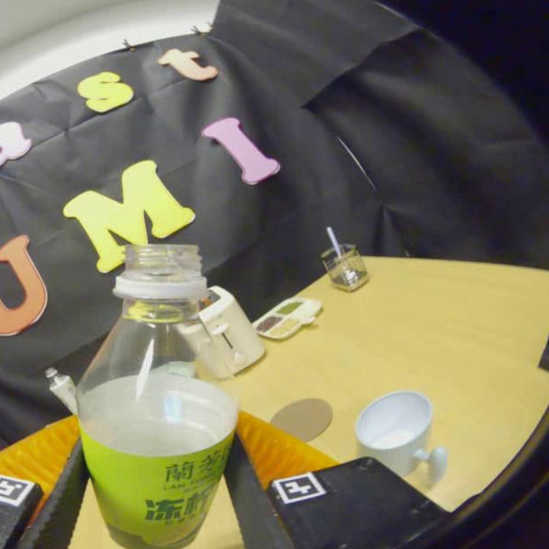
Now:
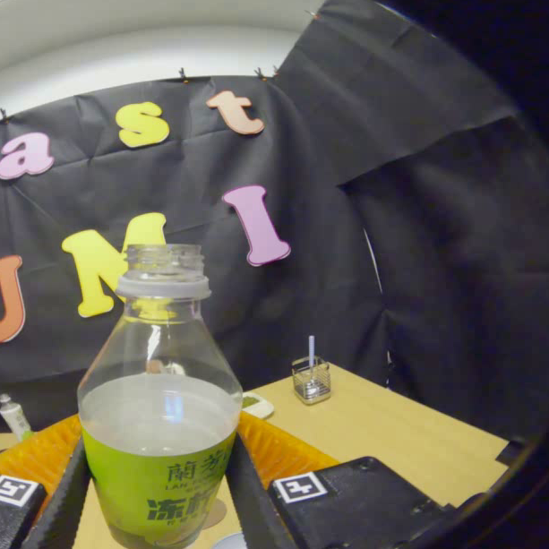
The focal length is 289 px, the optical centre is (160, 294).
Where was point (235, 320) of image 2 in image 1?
[251, 235]
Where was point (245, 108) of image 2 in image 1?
[195, 59]
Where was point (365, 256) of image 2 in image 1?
[349, 160]
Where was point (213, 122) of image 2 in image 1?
[170, 76]
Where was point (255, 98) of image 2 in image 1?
[200, 50]
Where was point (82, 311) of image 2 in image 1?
[101, 267]
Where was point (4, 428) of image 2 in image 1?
[59, 411]
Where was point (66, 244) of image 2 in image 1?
[68, 210]
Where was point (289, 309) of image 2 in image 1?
[297, 218]
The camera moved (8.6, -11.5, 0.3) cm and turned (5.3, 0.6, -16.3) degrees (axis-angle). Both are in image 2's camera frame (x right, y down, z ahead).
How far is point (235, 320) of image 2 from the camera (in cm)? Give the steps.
Match in image 1: (251, 235)
Lens distortion: too large to triangulate
Depth ≈ 85.7 cm
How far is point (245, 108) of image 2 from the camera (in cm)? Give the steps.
Match in image 1: (195, 59)
Lens distortion: too large to triangulate
Depth ≈ 91.7 cm
